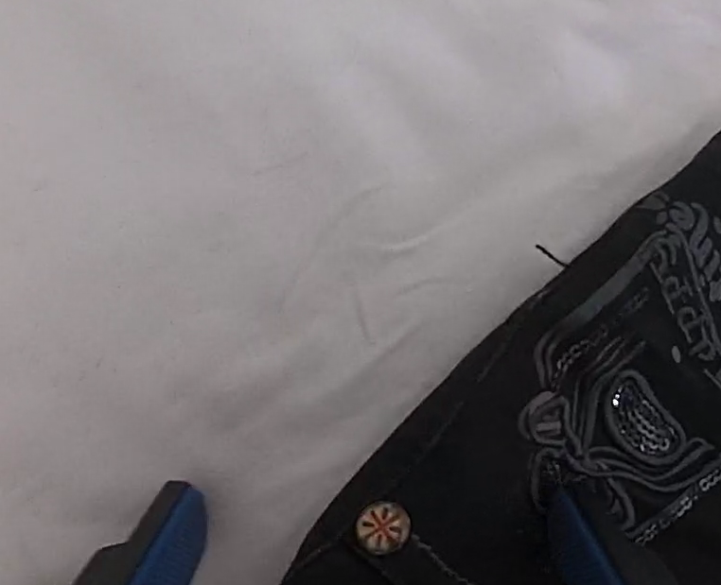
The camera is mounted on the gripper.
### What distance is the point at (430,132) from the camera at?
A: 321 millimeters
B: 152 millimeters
B

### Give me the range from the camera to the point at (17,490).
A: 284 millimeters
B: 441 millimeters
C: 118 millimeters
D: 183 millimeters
C

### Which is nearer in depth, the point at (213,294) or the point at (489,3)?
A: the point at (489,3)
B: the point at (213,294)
B

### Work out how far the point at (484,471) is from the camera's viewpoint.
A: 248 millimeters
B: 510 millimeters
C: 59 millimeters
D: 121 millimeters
D

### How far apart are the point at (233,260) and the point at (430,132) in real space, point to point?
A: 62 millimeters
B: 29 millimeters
A

